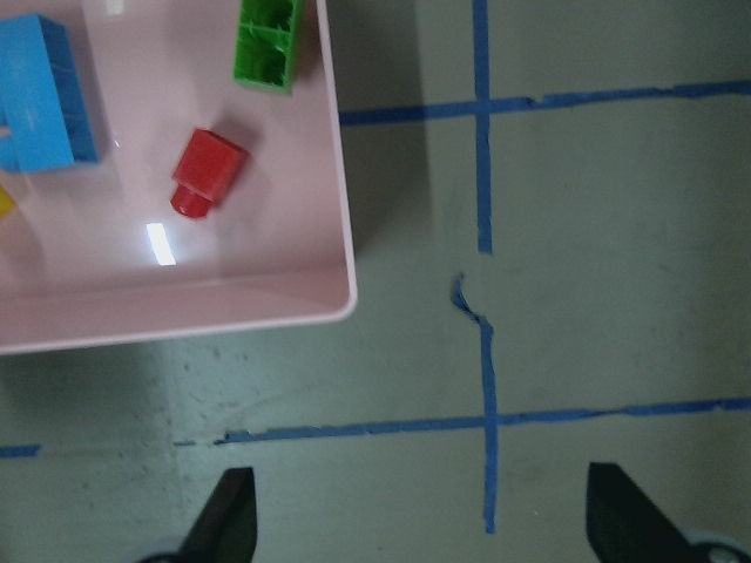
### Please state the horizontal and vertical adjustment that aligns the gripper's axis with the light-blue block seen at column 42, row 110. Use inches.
Left 8.9 inches and up 5.7 inches.

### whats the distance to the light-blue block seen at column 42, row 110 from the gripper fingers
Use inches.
13.2 inches.

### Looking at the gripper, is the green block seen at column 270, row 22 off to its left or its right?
Left.

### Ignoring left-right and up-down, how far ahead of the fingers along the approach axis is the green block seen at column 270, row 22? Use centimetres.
20.5 centimetres.

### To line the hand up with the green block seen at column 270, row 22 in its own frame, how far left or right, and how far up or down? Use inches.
Left 3.1 inches and up 7.8 inches.

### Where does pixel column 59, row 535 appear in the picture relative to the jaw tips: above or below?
Below.

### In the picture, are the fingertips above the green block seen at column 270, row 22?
No.

